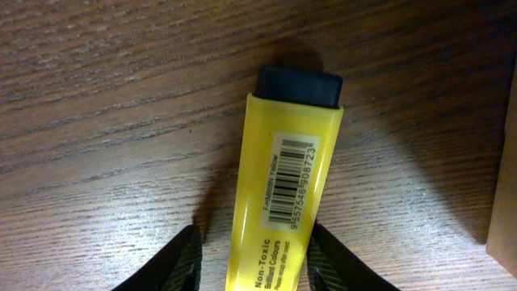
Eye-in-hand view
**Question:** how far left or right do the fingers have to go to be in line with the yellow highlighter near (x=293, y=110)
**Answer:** From here, 1.0 centimetres right.

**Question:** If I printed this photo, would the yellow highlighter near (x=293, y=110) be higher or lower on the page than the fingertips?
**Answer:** In the photo, the yellow highlighter near (x=293, y=110) appears higher than the fingertips.

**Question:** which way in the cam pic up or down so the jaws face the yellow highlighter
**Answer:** That's a move up.

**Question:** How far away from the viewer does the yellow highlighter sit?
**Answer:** Its depth is about 6.8 centimetres.

